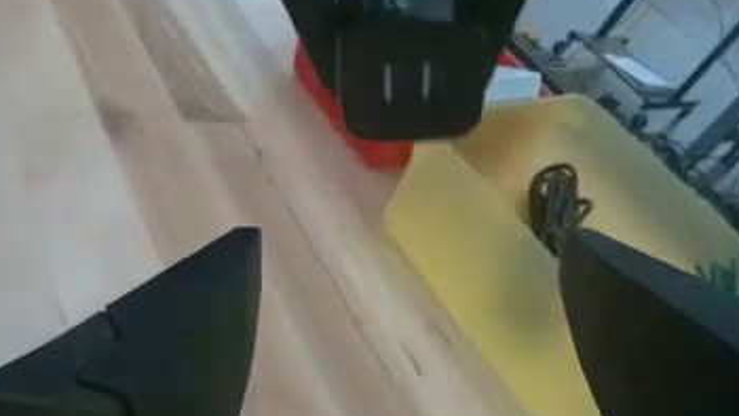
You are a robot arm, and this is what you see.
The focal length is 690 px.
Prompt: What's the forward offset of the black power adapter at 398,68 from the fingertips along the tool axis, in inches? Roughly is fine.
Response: About 2 inches along the axis.

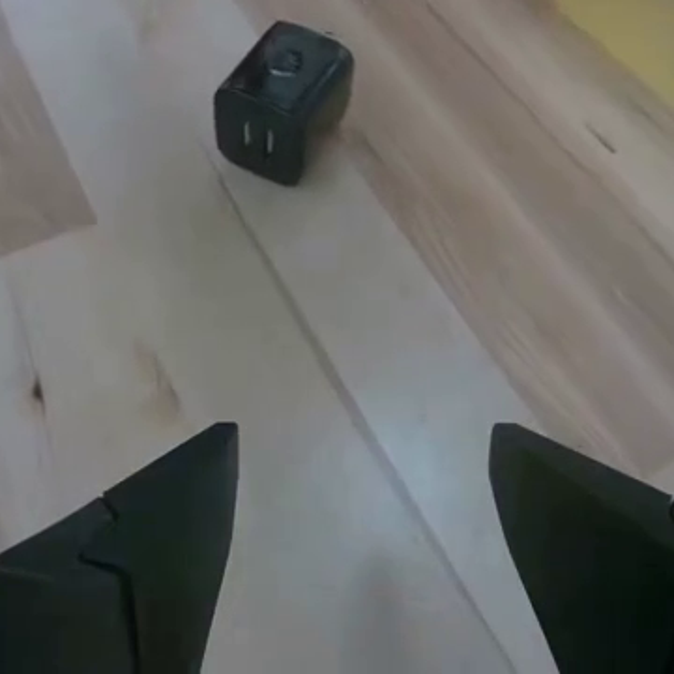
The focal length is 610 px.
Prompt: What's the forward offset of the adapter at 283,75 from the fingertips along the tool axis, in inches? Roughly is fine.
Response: About 4 inches along the axis.

